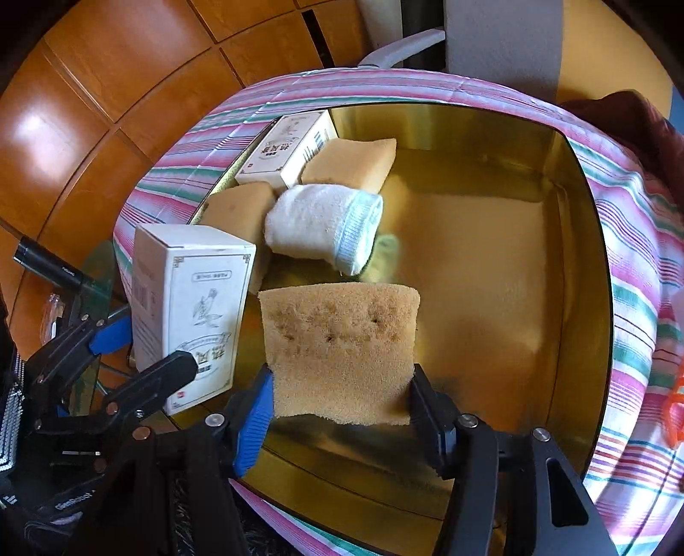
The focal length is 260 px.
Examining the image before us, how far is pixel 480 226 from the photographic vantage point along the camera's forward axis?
16.0 centimetres

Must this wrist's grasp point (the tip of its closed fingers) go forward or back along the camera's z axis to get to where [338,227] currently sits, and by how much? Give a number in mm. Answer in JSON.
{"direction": "forward", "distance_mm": 33}

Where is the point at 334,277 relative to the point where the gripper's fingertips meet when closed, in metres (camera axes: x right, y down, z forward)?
(-0.005, -0.047, 0.057)

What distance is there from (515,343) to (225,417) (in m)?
0.145

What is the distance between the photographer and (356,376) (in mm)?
104

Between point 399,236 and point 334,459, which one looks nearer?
point 334,459

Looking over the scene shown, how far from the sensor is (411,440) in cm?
12.3

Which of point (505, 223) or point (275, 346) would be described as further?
point (505, 223)

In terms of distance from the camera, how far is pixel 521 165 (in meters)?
0.165

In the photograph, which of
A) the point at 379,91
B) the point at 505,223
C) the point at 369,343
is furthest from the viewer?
the point at 379,91

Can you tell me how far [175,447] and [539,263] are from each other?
0.670 ft

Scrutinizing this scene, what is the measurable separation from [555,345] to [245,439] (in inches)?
6.22

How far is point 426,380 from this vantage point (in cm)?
9.8

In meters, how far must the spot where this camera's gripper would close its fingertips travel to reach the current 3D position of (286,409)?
0.037

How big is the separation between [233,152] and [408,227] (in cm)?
29.6

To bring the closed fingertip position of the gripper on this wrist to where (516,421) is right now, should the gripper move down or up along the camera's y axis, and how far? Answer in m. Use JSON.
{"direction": "down", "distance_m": 0.032}

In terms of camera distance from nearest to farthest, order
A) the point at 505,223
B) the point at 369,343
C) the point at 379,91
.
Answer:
the point at 369,343 < the point at 505,223 < the point at 379,91

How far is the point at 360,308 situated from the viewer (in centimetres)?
10.4

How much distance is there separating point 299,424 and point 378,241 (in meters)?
0.136

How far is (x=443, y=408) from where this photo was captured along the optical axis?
0.080m

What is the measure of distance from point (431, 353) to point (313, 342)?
0.073 meters

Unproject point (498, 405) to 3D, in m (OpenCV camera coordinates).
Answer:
(0.084, 0.060, 0.113)

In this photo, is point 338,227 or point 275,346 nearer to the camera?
point 275,346

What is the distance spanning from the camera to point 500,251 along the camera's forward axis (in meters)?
0.147

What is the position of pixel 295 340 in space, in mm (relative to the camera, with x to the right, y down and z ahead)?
(-18, 20, 106)

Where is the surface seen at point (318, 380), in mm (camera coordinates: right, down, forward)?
(-9, 37, 105)

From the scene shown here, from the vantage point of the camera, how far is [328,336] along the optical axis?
10.5 centimetres
